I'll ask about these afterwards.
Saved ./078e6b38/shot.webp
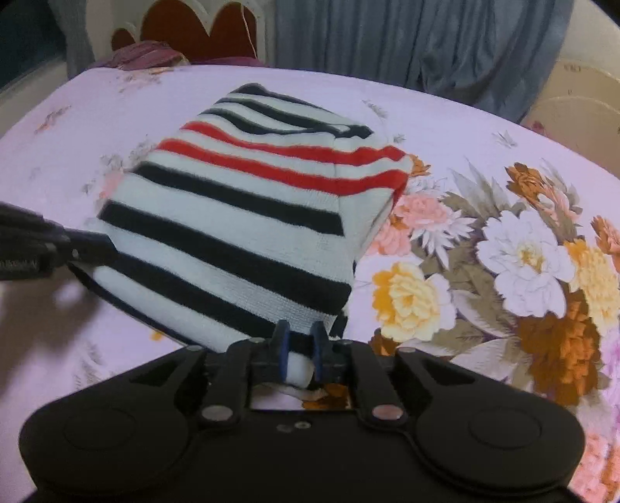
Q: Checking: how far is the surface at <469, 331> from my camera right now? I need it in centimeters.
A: 18.0
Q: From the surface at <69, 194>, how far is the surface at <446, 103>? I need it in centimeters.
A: 61.6
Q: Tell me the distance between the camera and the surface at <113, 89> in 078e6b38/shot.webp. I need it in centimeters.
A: 48.4
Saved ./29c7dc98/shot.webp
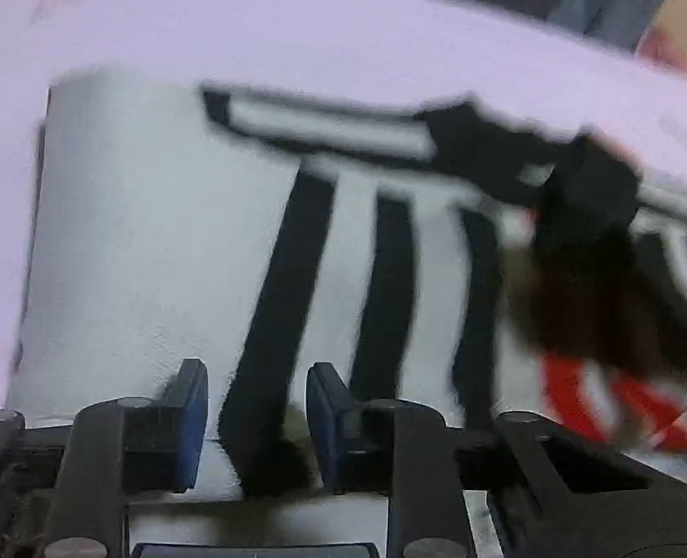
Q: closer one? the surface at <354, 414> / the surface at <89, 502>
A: surface at <89, 502>
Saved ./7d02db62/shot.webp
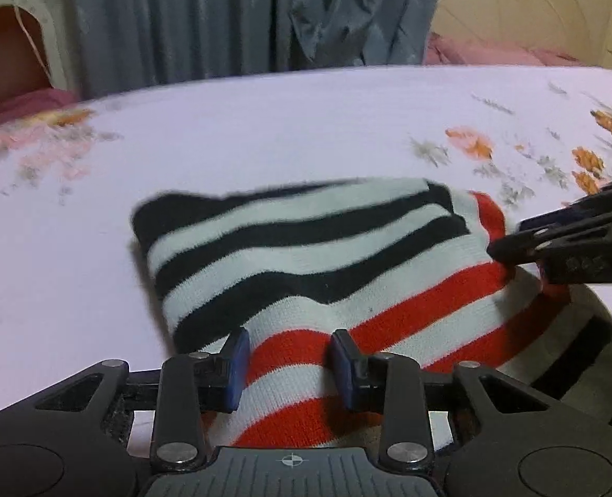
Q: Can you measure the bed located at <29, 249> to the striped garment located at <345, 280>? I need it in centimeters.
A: 23.3
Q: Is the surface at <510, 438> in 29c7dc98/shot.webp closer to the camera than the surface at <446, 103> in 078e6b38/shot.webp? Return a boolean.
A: true
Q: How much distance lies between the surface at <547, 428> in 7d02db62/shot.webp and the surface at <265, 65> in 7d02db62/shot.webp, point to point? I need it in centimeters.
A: 160.4
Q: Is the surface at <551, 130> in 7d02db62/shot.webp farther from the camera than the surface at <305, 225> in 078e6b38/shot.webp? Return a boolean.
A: true
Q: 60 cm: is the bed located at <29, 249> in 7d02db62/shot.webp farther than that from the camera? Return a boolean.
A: false
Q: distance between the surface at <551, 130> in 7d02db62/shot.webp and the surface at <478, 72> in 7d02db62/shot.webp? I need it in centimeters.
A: 19.2
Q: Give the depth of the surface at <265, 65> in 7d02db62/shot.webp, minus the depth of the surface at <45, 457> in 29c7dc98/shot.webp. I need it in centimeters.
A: 136.8
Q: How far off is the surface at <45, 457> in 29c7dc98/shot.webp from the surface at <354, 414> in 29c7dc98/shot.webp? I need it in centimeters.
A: 5.4
